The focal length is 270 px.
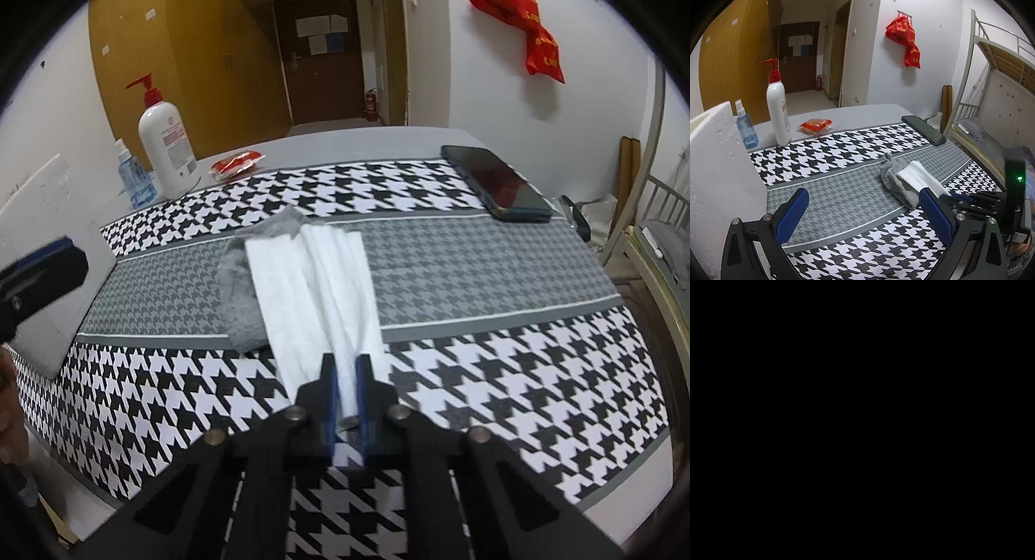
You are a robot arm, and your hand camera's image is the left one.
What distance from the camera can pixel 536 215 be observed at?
19.5 centimetres

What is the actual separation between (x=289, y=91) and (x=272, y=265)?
12.538ft

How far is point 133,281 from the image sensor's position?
0.20 metres

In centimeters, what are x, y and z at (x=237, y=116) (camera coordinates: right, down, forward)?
(-80.1, -132.3, 152.7)

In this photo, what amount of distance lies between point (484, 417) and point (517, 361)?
3.9 centimetres

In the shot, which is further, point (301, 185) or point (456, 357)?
point (301, 185)

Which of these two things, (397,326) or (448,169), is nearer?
(397,326)

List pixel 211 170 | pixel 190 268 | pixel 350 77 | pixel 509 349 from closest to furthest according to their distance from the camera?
pixel 509 349, pixel 190 268, pixel 211 170, pixel 350 77

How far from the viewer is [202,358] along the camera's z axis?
0.14 meters

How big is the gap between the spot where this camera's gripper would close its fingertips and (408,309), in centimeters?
5.1

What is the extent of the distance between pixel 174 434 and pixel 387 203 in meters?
0.24

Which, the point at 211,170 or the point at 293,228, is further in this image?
the point at 211,170

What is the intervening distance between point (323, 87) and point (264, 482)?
3.88m

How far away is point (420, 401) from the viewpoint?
11.8 centimetres

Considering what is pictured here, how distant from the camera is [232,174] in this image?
0.30 meters

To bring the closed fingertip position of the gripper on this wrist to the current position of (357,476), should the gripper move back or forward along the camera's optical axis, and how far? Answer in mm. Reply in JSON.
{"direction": "back", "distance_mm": 32}

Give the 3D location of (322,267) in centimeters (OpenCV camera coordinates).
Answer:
(-1.2, -1.4, 14.2)

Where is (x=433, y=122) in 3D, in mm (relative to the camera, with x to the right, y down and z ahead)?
(475, -920, 1155)

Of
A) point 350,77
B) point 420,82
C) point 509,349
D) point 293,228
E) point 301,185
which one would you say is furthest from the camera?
point 350,77

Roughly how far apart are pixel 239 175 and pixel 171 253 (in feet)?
0.51

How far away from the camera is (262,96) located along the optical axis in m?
1.98

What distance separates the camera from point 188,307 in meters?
0.17

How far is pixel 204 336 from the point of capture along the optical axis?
154mm

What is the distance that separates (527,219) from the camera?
0.20 meters

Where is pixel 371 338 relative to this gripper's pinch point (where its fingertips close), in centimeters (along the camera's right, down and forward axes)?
(1.2, -1.3, 0.5)

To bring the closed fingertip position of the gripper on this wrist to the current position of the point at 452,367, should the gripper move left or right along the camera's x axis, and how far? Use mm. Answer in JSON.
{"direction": "right", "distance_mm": 55}

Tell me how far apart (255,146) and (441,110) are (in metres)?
1.09
